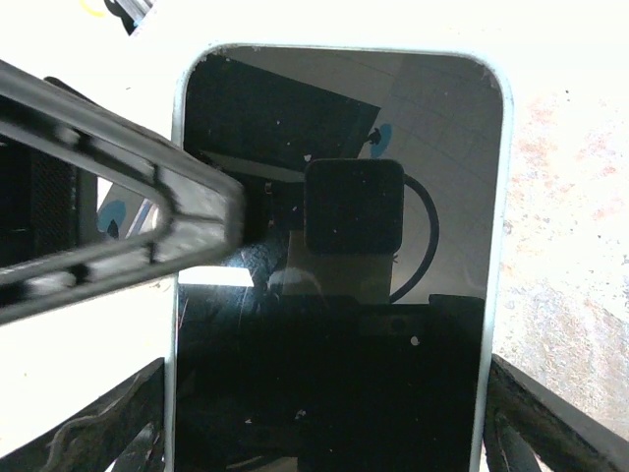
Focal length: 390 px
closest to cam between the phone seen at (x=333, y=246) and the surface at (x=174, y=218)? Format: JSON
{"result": "surface at (x=174, y=218)"}
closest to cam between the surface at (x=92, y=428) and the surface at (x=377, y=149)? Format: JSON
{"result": "surface at (x=92, y=428)"}
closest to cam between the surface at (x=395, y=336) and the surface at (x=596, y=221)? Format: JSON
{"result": "surface at (x=395, y=336)"}
